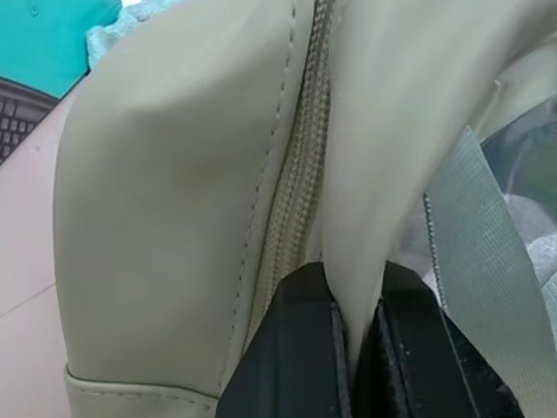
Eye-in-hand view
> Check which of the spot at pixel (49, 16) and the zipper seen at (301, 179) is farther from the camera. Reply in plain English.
The spot at pixel (49, 16), I'd say.
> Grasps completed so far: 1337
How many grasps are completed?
1337 grasps
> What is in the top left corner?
It is a flat, bright teal object, partly cut off by the edge of the photo.
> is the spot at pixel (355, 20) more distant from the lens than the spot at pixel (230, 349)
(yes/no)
No
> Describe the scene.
A black gripper reaches in from the bottom and pinches a soft, pale grey-green item that looks like a bag, with a long zipper and stitched seams. It rests on a light pinkish surface. A teal object, something light blue and a dark object with a grid pattern are at the left, and a woven strap and clear plastic are at the right.
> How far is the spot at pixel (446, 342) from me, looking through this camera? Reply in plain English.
Approximately 6.5 centimetres.
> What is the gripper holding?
It is pinching a fold of the pale grey-green material beside a zipper.
